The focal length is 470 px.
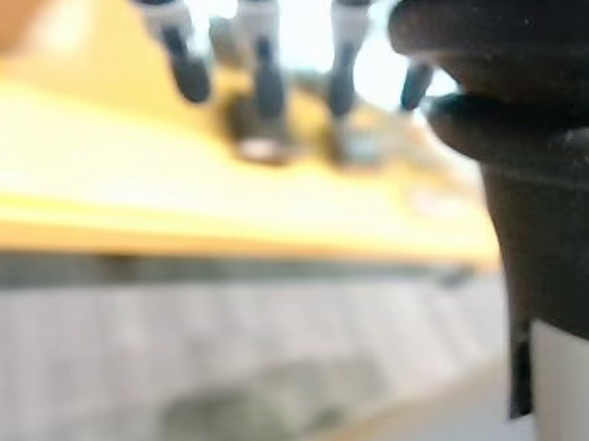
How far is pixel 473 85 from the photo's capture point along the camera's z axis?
0.214ft

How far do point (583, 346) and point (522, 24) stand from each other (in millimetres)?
48

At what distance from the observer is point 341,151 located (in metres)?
0.77

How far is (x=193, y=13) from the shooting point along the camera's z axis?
133mm

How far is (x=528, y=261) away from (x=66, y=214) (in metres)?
0.41

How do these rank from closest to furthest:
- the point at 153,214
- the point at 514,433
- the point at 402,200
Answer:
the point at 514,433, the point at 153,214, the point at 402,200

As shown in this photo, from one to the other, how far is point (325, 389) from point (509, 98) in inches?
30.29

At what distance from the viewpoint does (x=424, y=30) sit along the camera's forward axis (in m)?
0.07

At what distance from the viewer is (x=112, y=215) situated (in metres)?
0.45

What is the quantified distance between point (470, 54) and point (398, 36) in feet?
0.05

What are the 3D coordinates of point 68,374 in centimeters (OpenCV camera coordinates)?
(-24.5, 16.7, 51.5)

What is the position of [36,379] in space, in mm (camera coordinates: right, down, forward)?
(-266, 164, 490)

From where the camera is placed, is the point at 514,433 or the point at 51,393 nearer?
the point at 514,433

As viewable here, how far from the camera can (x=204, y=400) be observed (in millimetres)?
615

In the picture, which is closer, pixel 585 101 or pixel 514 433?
pixel 585 101

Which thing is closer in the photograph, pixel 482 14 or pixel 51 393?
pixel 482 14

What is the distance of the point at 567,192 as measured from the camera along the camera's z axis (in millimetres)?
63

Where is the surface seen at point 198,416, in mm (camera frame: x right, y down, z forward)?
(-119, 246, 598)

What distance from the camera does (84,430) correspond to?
0.50 metres

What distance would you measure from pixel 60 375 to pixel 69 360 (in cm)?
2.0

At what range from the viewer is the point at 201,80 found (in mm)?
156

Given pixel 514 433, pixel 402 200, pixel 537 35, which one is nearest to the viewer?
pixel 537 35
